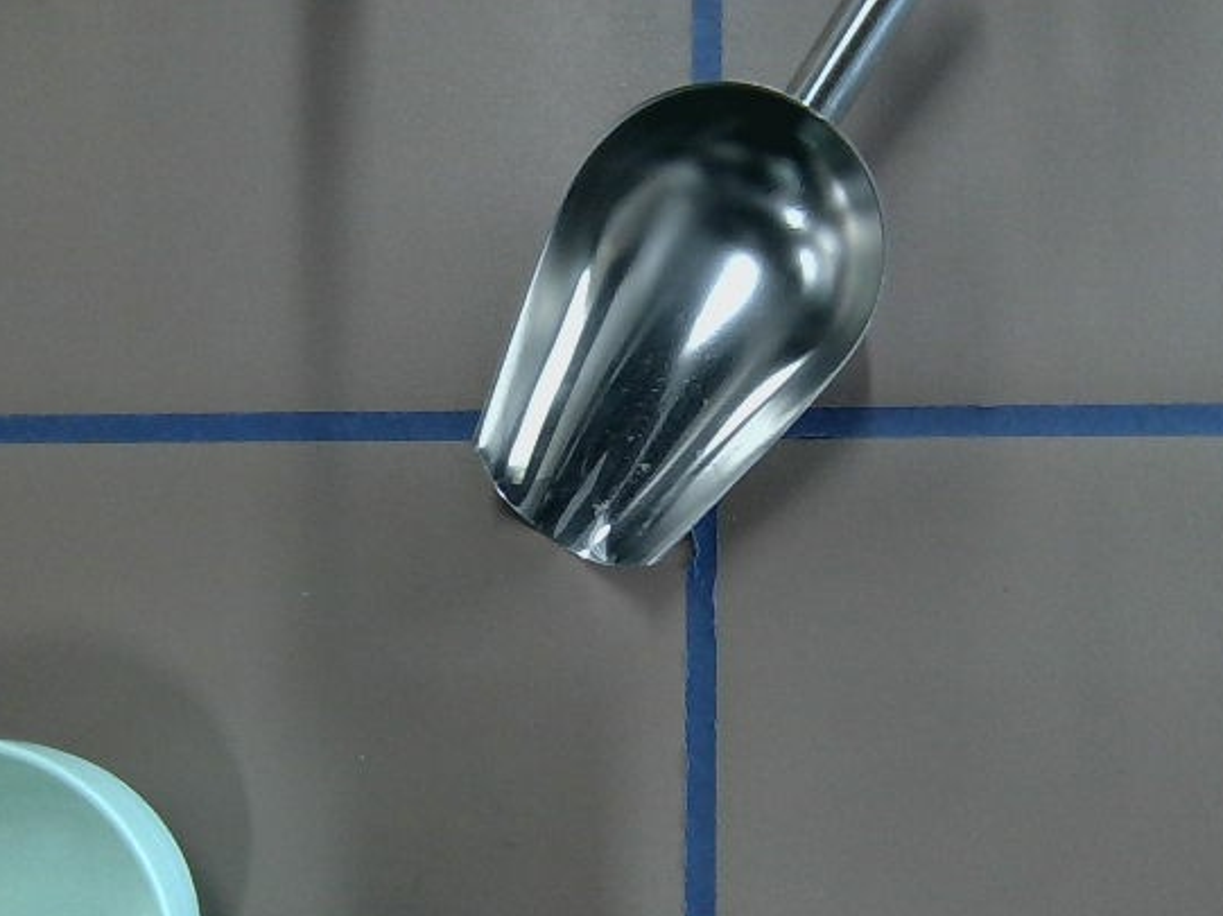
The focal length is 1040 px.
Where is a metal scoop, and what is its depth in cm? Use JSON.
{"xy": [708, 279], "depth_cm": 32.1}
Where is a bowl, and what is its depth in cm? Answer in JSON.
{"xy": [41, 905], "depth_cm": 36.0}
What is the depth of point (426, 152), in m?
0.36
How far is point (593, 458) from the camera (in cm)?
33.2
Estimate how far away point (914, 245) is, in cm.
33.9
